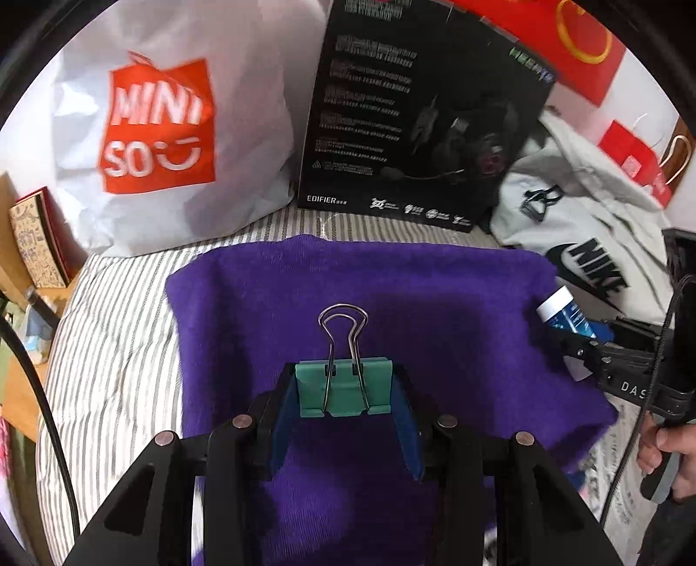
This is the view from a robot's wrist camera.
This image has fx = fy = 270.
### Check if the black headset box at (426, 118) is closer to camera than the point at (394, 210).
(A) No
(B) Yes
B

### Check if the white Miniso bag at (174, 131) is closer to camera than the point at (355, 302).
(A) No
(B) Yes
B

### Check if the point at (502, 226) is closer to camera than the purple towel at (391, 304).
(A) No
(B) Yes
A

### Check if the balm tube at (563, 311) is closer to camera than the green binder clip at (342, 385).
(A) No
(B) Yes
A

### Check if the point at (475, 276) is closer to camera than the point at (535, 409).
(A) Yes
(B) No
B

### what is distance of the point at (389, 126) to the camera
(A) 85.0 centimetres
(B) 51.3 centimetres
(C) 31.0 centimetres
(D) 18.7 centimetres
D

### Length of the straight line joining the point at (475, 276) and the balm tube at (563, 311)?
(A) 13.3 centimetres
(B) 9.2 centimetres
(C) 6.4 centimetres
B

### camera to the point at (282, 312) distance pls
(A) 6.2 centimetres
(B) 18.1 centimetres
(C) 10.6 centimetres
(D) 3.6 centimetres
B

